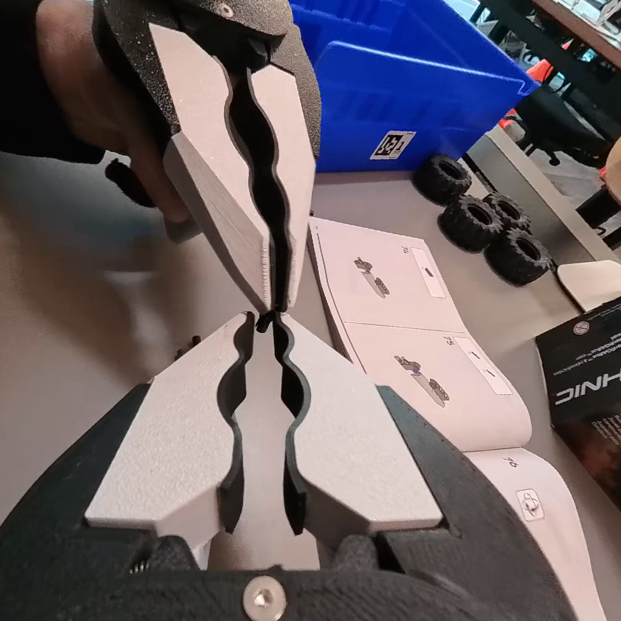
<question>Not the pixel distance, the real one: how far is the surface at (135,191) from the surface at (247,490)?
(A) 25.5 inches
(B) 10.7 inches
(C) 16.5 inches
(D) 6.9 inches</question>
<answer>D</answer>
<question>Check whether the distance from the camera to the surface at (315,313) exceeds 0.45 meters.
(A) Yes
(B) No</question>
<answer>B</answer>
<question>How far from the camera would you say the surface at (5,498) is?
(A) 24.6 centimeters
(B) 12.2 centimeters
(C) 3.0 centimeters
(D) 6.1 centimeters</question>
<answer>B</answer>
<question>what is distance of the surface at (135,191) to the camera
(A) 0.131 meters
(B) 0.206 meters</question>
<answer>B</answer>
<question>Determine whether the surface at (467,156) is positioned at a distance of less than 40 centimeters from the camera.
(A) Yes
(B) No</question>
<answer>B</answer>
